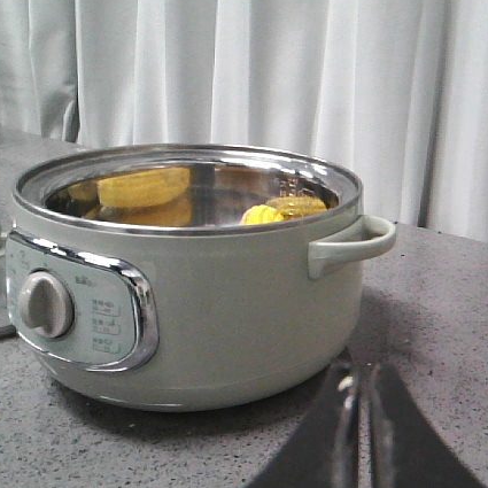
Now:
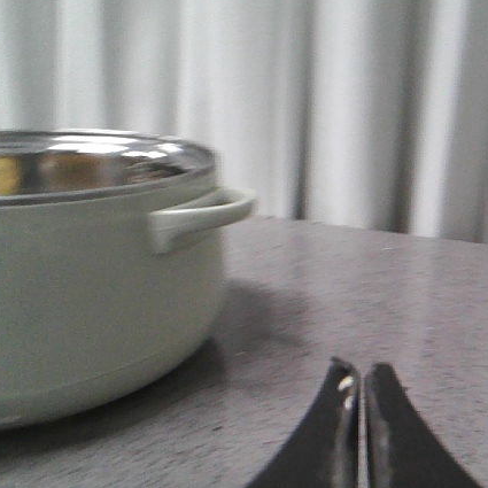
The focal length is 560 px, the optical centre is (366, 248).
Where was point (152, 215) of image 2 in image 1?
[308, 245]
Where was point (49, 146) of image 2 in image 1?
[219, 158]
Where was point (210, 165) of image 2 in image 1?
[357, 195]
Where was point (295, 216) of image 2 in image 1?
[420, 223]
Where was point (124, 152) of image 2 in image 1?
[281, 168]
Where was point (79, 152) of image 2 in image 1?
[243, 165]
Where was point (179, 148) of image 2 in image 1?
[329, 171]
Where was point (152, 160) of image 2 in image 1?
[304, 178]
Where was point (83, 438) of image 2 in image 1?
[238, 429]
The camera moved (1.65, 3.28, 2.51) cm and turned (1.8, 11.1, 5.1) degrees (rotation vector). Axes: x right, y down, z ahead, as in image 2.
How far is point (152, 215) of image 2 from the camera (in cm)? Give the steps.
In image 1: (308, 245)
Lens distortion: small
Corrected for the turn = (308, 245) rotated by (-1.8, -11.1, -5.1) degrees = (195, 273)
Parallax in y = 273 - 215 = 58 px
Pixels from centre = 273 - 248 = 25 px
Depth = (focal length · move down - pixels from centre · move ahead) / parallax = (560 · 3.28 - 25 · 2.51) / 58 = (1836.8 - 62.75) / 58 = 1774.05 / 58 = 30.6 cm
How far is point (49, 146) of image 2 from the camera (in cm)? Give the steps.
In image 1: (219, 158)
Lens distortion: small
Corrected for the turn = (219, 158) rotated by (-1.8, -11.1, -5.1) degrees = (89, 189)
Parallax in y = 189 - 146 = 43 px
Pixels from centre = 189 - 248 = -59 px
Depth = (focal length · move down - pixels from centre · move ahead) / parallax = (560 · 3.28 - (-59) · 2.51) / 43 = (1836.8 - (-148.09)) / 43 = 1984.89 / 43 = 46.2 cm
